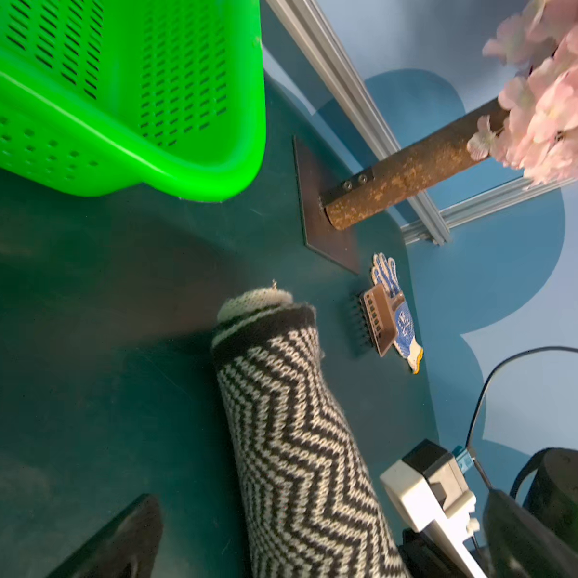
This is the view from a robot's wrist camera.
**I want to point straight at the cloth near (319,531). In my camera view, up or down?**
Down.

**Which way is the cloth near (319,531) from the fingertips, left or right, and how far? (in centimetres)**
0.2 cm left.

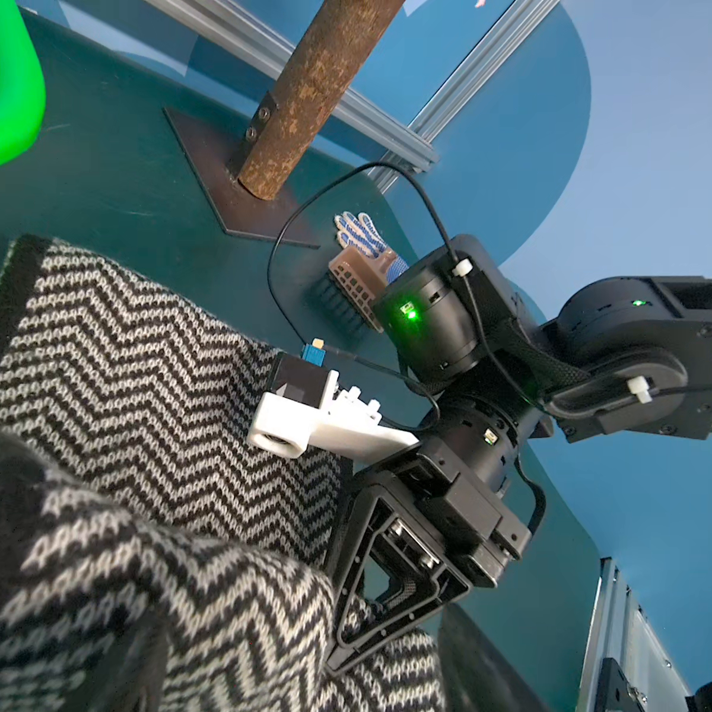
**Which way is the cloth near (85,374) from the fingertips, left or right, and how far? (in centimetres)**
10.6 cm left.

